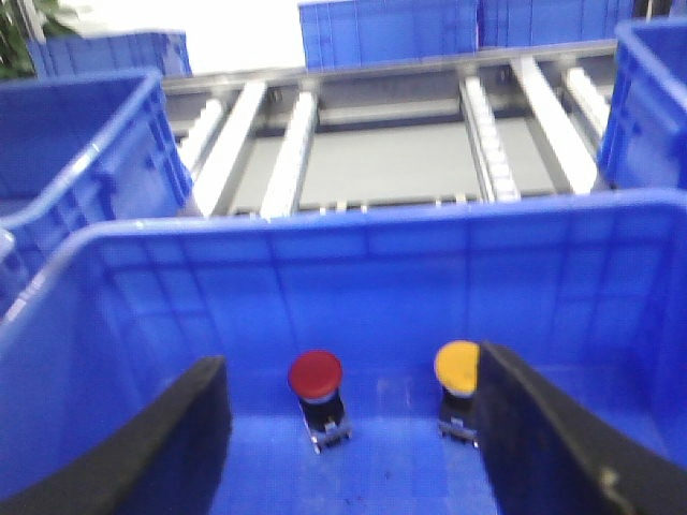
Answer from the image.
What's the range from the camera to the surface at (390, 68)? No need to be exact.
Around 98 centimeters.
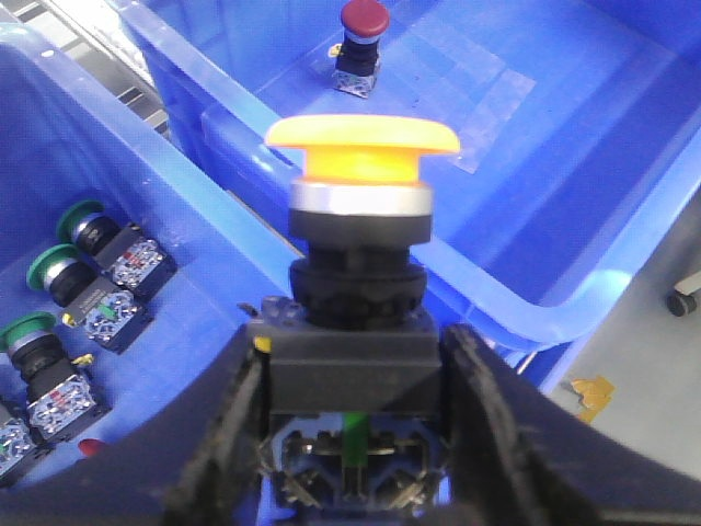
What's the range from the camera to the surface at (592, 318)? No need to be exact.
Around 22 centimeters.
